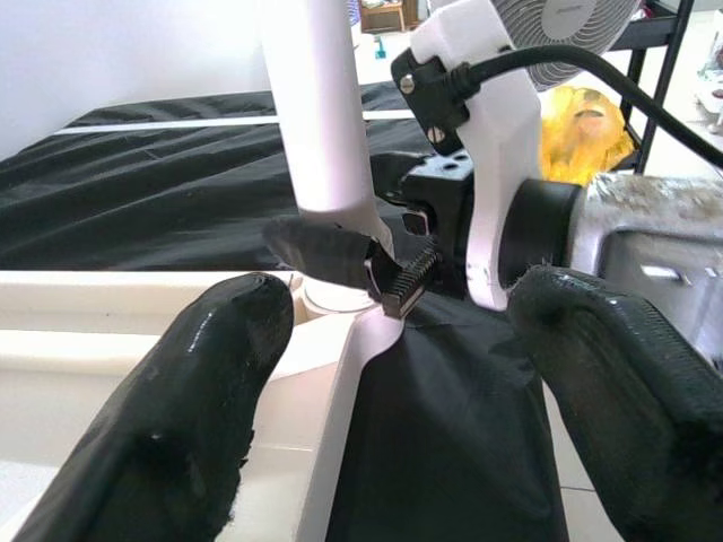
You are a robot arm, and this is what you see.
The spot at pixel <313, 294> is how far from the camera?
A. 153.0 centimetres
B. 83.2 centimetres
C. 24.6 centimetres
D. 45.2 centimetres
C.
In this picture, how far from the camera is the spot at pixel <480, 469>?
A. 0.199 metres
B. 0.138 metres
A.
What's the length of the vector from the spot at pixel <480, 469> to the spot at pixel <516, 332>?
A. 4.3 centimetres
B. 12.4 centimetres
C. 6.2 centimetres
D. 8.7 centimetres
B.
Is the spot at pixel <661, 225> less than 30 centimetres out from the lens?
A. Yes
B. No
A.
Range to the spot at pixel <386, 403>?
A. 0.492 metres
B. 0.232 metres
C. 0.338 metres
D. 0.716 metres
B.
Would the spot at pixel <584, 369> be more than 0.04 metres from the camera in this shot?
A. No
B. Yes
B.
